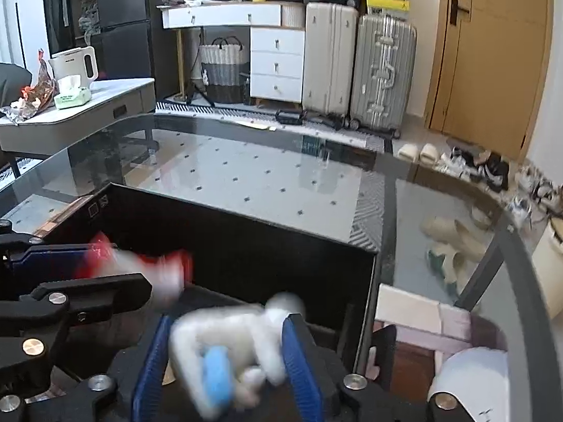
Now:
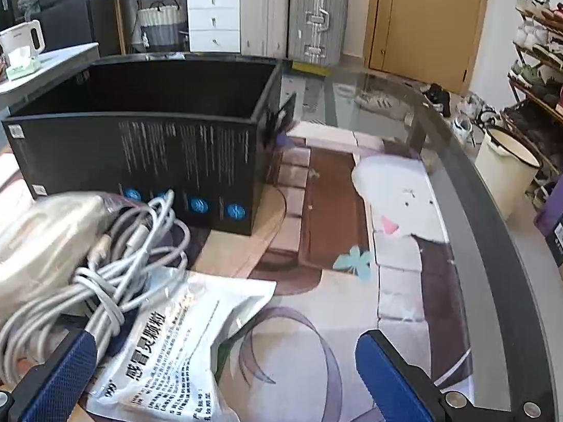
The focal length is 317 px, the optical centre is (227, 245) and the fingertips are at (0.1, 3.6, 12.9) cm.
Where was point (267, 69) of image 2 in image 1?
[365, 257]
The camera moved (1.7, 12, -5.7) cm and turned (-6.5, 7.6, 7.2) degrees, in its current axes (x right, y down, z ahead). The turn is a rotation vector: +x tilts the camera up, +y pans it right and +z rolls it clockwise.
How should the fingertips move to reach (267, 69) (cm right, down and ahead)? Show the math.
In image 1: (365, 257)
Lens distortion: too large to triangulate
Depth by eye: about 21.6 cm
Right of the camera: about 3.1 cm
Down from the camera: about -13.6 cm
Offset = (right, down, depth) - fingertips = (3.1, -13.6, 21.6) - (0.1, 3.6, 12.9) = (3.0, -17.2, 8.7) cm
Between the fingers? no
